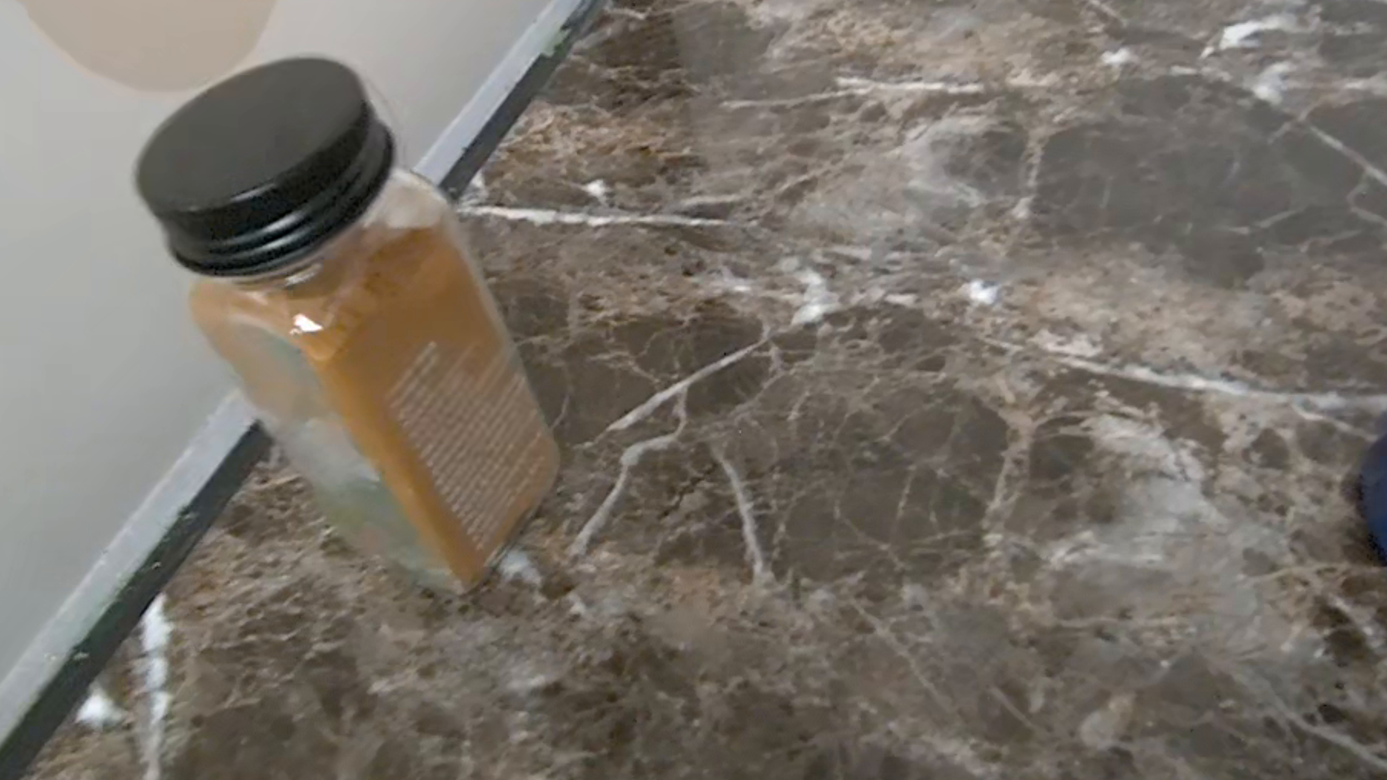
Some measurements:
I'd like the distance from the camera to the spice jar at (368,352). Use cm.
19.2cm
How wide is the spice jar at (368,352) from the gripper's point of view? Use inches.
2.0in
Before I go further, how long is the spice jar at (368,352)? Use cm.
10.7cm
